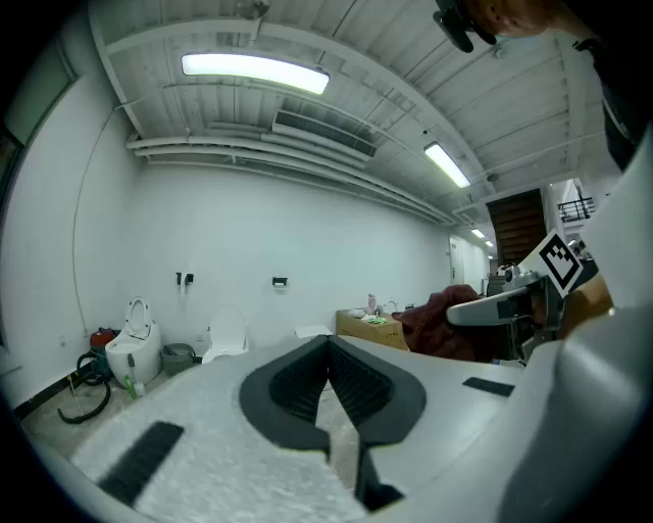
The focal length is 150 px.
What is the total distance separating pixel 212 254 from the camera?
1593 millimetres

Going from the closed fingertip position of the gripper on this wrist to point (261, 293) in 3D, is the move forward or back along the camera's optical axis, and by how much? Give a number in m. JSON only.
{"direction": "forward", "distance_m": 1.683}

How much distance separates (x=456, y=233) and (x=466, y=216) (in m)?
1.414

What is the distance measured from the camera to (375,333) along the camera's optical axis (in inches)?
56.09

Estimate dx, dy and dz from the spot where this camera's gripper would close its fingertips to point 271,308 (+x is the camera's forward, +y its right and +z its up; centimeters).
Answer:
(171.3, -68.7, -55.0)

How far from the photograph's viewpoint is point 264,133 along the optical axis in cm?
135.8

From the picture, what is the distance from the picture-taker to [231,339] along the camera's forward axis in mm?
1284

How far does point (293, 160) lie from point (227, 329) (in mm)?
2052

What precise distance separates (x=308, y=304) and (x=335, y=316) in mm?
443

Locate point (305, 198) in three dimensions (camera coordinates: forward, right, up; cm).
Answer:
(212.5, -29.9, 89.8)

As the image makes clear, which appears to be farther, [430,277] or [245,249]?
[430,277]

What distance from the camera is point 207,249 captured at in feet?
5.157

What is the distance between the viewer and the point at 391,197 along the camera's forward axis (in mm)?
2423

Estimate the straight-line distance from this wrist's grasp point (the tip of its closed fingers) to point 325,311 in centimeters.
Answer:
210.2

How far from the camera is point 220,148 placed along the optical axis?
1361 millimetres

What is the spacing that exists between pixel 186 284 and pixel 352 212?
2.494 meters

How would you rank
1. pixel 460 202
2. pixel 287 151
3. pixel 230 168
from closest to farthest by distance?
pixel 287 151 < pixel 230 168 < pixel 460 202

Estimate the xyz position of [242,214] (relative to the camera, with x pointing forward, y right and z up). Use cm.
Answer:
(176.7, -106.0, 59.2)

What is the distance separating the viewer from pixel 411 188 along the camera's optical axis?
2.693 metres

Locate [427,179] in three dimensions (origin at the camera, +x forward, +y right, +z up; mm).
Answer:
(2318, 1825, 1481)

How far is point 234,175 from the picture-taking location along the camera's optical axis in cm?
173.9

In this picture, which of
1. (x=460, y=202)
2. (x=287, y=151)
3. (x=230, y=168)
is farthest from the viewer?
(x=460, y=202)

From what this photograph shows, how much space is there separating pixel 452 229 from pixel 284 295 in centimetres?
507.4

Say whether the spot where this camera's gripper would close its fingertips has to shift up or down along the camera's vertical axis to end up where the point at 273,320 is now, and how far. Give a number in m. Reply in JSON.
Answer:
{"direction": "down", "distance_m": 0.696}

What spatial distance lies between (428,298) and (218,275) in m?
3.965

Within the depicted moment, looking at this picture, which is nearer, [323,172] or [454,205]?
[323,172]

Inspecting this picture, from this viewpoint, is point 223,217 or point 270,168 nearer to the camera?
point 223,217
